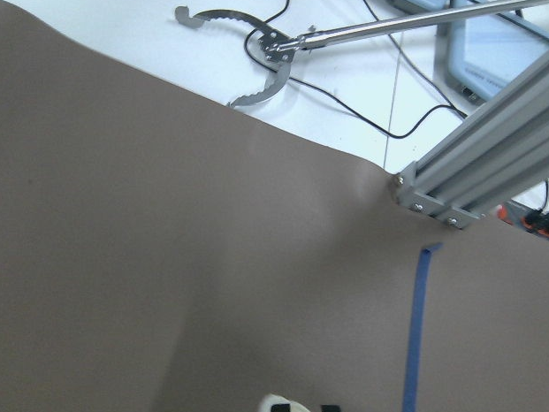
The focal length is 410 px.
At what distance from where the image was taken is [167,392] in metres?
0.229

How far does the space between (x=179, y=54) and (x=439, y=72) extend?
0.387m

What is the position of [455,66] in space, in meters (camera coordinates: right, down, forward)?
(0.261, -0.201, 0.591)

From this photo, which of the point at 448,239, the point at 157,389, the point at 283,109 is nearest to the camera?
the point at 157,389

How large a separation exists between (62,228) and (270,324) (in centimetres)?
14.1

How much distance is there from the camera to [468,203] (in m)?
0.318

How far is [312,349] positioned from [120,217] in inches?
5.88

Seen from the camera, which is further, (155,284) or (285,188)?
(285,188)

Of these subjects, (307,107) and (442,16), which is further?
(442,16)

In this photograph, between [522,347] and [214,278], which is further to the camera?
[522,347]

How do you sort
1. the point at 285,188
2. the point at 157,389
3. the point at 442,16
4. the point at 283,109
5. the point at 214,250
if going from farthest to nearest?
the point at 442,16 > the point at 283,109 > the point at 285,188 > the point at 214,250 > the point at 157,389

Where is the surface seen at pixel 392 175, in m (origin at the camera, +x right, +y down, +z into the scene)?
(0.100, -0.026, 0.348)

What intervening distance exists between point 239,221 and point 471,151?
16.2 cm

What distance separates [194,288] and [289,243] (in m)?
0.075

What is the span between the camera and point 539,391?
306 mm

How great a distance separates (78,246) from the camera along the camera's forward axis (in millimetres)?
248

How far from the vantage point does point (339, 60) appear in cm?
55.4

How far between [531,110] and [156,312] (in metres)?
0.248

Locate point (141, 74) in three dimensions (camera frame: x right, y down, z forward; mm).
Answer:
(-101, -100, 314)

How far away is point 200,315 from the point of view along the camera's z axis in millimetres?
253

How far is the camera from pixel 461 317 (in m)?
0.312

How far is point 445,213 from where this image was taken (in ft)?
1.082

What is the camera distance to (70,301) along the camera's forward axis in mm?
234
